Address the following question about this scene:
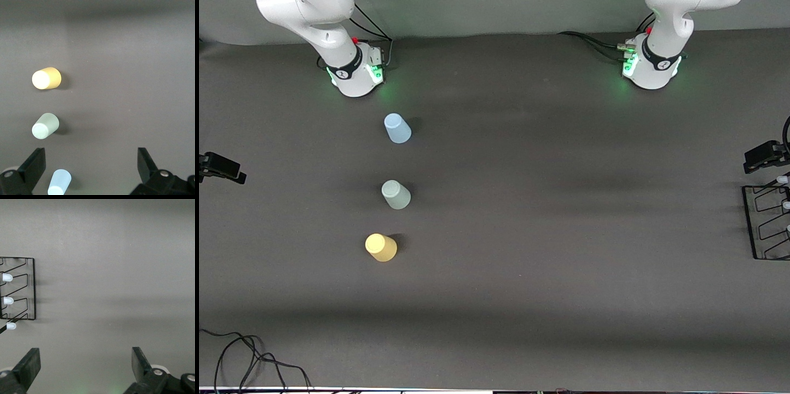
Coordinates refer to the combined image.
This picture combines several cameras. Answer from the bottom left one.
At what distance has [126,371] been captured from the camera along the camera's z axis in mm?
627

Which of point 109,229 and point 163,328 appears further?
point 163,328

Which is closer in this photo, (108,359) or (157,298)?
(157,298)

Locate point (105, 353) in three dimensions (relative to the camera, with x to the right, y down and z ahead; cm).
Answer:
(3.3, 22.3, 61.2)

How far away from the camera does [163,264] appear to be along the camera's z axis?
1.772 feet

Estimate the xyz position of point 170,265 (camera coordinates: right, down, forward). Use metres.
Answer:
(0.252, -0.105, 0.540)

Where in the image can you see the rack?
(9,296)

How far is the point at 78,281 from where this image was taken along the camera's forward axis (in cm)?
55.3

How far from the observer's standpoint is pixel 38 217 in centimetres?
51.1

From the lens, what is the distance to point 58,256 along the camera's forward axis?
536 mm

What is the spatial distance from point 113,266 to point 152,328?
0.274 metres

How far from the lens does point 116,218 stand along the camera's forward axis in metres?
0.510

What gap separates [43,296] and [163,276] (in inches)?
16.91

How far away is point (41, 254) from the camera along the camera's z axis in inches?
21.06

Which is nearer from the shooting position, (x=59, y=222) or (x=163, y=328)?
(x=59, y=222)

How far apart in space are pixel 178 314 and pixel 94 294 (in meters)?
0.316

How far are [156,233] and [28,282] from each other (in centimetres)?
46.6

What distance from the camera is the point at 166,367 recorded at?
0.623 metres
